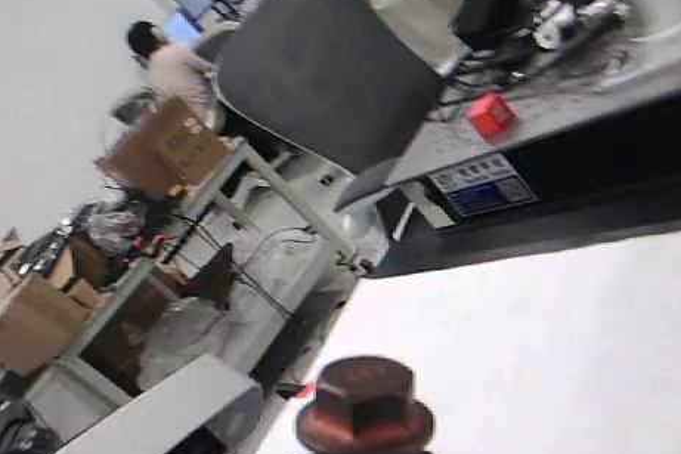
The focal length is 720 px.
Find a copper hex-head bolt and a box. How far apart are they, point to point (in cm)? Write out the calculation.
Copper hex-head bolt: at (364, 413), depth: about 9.4 cm
Box: at (25, 331), depth: about 234.9 cm
Offset across the image: about 107.7 cm
Depth offset = 234.9 - 9.4 = 225.5 cm
Straight-line distance = sqrt(offset across the image^2 + depth offset^2) = sqrt(107.7^2 + 225.5^2) = 249.9 cm
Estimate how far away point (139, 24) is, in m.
3.979
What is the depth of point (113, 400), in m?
2.497
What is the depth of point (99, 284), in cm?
254.8
